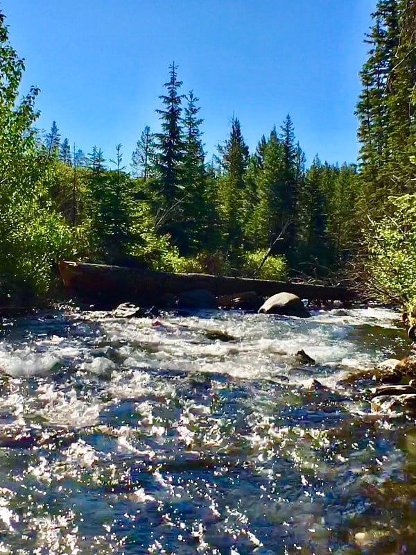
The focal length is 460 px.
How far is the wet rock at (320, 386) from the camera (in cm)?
816.4
